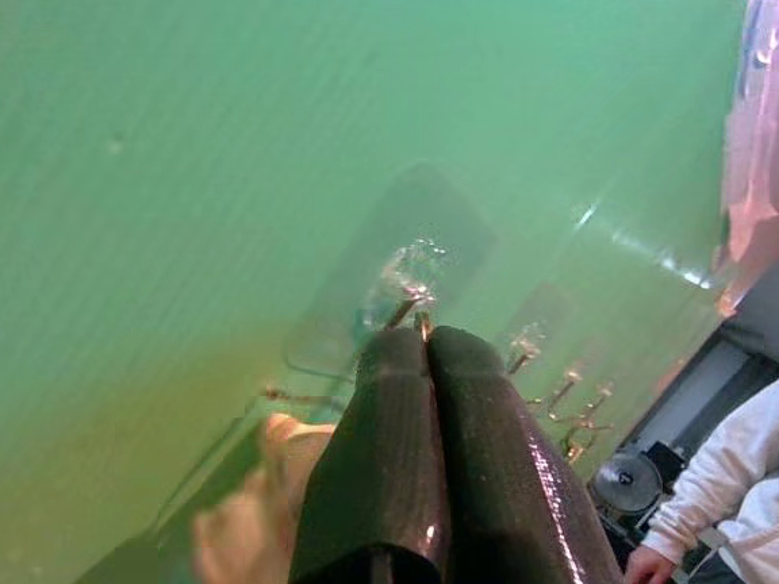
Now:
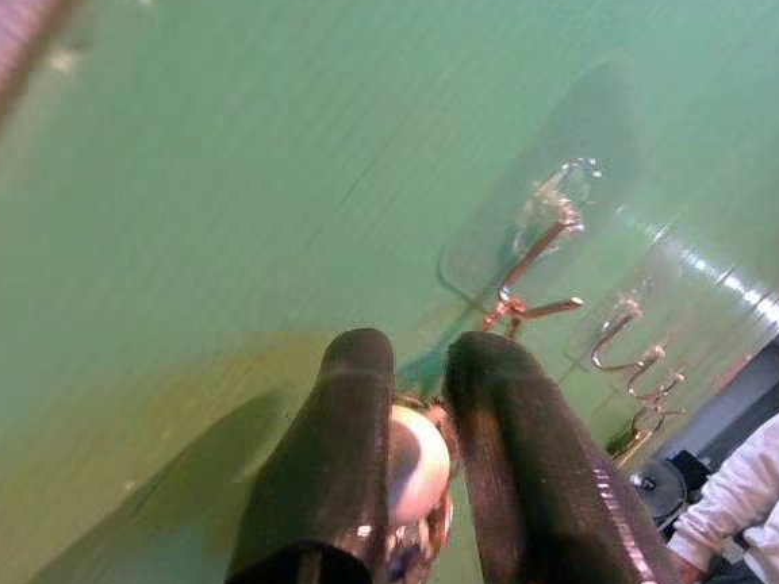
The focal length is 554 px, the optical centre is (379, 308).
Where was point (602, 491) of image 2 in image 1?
on the gripper
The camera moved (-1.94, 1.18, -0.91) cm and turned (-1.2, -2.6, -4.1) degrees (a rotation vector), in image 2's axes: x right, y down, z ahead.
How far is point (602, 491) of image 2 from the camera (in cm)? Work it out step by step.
Same point in image 1: it moves with the camera, so can't triangulate
Depth by eye ≈ 6.3 cm
